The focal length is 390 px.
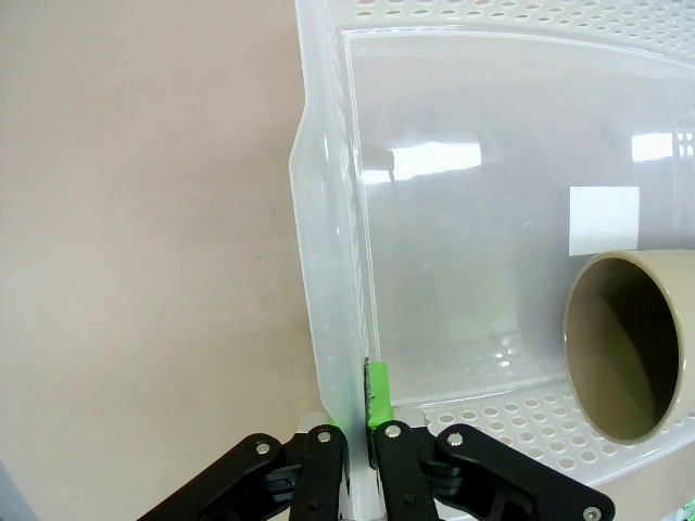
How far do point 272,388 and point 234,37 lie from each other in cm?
19.7

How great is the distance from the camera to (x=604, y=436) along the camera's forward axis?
153mm

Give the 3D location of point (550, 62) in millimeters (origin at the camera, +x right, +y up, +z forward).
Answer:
(104, 105, 164)

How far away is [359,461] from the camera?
0.358 ft

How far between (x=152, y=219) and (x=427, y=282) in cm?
15.4

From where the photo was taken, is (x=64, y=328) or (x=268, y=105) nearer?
(x=268, y=105)

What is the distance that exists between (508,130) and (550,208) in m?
0.045

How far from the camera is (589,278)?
0.182 meters

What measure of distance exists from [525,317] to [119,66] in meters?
0.273

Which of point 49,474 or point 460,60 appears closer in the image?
point 460,60

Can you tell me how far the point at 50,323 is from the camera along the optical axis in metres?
0.226

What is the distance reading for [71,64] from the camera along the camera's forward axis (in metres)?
0.184

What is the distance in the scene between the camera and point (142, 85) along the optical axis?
0.607ft

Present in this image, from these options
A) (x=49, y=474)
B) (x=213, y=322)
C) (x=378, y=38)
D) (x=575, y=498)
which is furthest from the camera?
(x=49, y=474)

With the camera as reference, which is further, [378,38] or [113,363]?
[113,363]

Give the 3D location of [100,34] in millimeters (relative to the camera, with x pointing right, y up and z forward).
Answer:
(-153, 144, 179)

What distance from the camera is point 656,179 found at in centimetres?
17.5

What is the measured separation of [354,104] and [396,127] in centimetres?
2.3

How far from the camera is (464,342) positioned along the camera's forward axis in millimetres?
203

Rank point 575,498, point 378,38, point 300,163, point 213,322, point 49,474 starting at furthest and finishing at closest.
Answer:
point 49,474 > point 213,322 > point 378,38 > point 300,163 > point 575,498

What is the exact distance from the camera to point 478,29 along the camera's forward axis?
0.161 meters

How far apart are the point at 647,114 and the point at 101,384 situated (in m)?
0.392

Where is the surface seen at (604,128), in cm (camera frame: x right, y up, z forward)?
(13.8, 7.4, 17.0)
